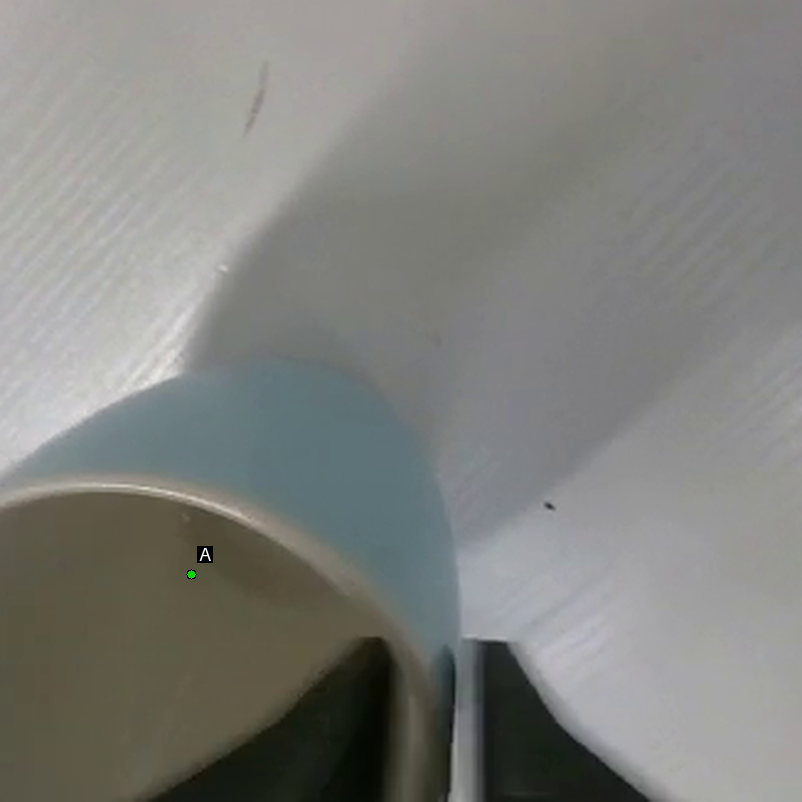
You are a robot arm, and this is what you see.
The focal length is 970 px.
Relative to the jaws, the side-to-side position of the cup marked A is 5.4 centimetres left.
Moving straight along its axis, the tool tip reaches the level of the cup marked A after 4.6 centimetres.
